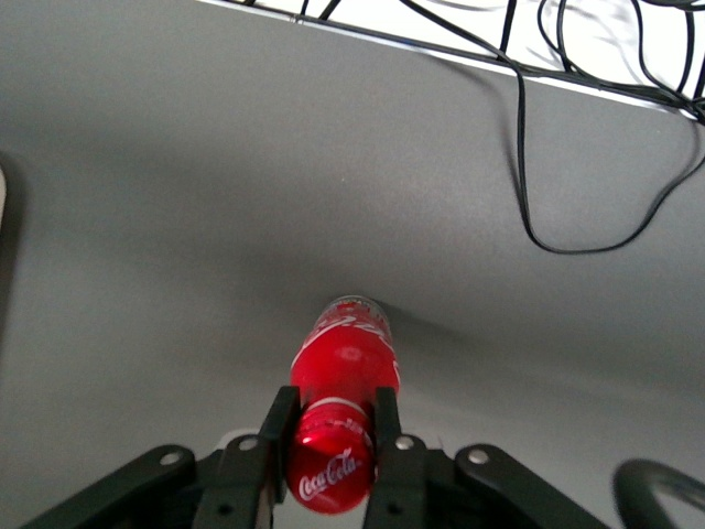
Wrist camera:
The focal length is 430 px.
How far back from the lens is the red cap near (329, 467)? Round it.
12 centimetres.
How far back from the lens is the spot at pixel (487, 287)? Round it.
31 centimetres.
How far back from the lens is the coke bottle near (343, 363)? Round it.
16 centimetres.
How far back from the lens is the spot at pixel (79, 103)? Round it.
30 centimetres.
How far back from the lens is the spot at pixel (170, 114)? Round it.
30 centimetres.
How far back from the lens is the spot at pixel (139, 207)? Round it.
31 centimetres.
